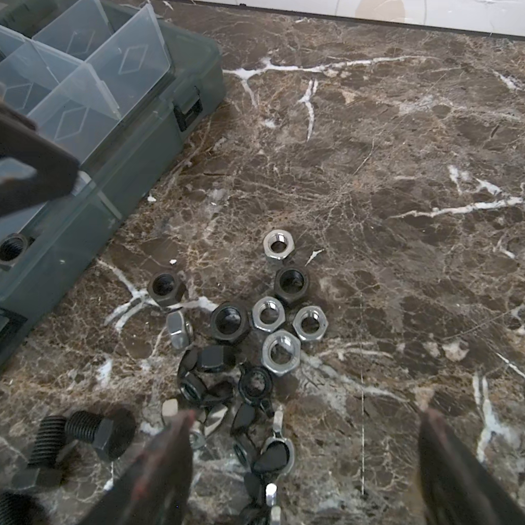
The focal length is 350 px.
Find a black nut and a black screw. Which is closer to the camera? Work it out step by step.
Black nut: at (289, 278), depth ≈ 24.3 cm
Black screw: at (105, 432), depth ≈ 18.7 cm
Comparison: 18.7 < 24.3
Answer: black screw
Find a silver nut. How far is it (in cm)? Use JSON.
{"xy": [268, 306], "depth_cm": 23.6}
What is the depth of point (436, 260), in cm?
25.4
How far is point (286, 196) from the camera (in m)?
0.279
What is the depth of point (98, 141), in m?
0.289
